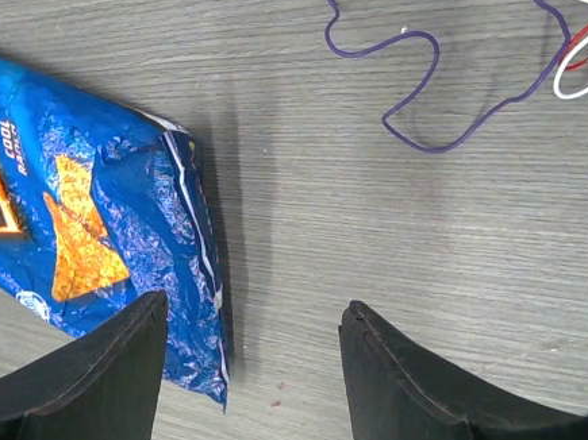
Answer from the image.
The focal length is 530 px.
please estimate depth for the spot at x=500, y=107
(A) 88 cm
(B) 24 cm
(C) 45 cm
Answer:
B
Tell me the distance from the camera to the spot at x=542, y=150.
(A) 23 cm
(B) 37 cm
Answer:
A
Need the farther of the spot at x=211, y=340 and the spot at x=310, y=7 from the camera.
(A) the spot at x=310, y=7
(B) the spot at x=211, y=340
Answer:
B
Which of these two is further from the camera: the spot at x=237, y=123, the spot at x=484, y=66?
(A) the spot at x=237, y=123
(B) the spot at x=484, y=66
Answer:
A
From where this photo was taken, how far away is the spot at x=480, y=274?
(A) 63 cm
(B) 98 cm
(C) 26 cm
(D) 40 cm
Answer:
C
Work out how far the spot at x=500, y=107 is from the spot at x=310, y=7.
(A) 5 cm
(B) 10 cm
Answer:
B
